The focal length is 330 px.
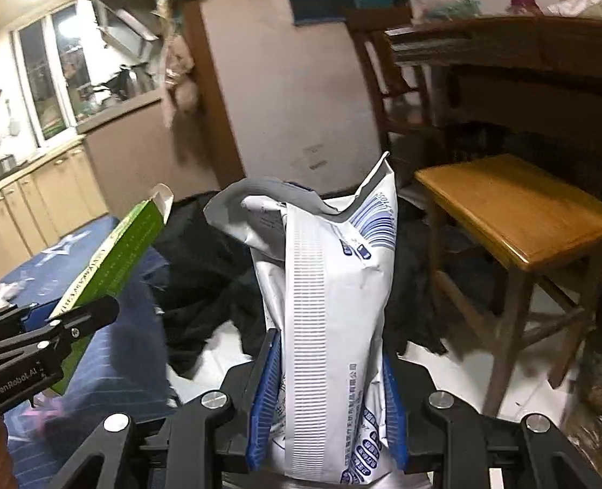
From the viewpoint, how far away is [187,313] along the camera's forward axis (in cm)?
105.4

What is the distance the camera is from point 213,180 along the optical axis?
1.480m

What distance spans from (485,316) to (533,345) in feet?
0.556

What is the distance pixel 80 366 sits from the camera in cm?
25.8

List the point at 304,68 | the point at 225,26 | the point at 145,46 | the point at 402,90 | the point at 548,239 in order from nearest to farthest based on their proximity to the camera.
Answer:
1. the point at 548,239
2. the point at 225,26
3. the point at 304,68
4. the point at 402,90
5. the point at 145,46

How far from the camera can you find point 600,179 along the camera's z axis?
1.291 ft

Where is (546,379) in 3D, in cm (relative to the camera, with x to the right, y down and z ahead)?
(57.6, 32.3, 57.8)

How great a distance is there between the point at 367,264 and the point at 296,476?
0.259 feet

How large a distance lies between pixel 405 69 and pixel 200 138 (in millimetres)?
1017

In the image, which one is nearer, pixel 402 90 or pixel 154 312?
pixel 154 312

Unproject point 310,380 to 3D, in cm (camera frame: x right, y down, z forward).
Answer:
(0.3, 4.3, 9.8)

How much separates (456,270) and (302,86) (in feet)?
3.003

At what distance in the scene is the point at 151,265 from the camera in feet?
2.388

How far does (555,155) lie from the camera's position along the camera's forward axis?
49.0 cm

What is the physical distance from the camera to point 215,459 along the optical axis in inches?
2.51

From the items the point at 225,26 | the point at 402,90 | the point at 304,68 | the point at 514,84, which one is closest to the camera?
the point at 514,84

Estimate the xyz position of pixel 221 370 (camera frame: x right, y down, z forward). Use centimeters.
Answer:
(-23.8, 36.3, 89.9)

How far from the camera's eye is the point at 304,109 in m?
1.277

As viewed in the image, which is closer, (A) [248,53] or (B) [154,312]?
(B) [154,312]

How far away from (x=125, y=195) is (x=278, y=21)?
37.64 inches

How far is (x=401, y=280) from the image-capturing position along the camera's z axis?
0.815 metres

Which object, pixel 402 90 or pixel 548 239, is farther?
pixel 402 90

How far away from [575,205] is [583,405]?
388mm
